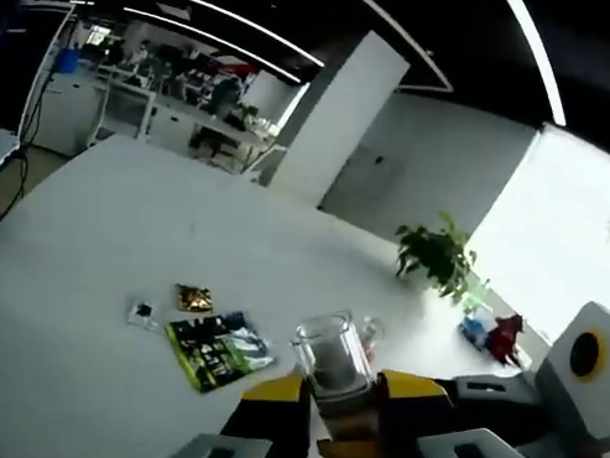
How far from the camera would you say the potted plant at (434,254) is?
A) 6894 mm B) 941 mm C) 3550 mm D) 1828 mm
B) 941 mm
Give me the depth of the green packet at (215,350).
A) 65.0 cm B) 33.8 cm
B) 33.8 cm
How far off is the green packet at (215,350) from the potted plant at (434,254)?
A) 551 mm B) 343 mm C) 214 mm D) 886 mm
D) 886 mm
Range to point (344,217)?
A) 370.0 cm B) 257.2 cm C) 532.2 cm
A) 370.0 cm
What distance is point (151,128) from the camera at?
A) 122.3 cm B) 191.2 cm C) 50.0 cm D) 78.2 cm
B) 191.2 cm
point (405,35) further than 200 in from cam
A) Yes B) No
B) No
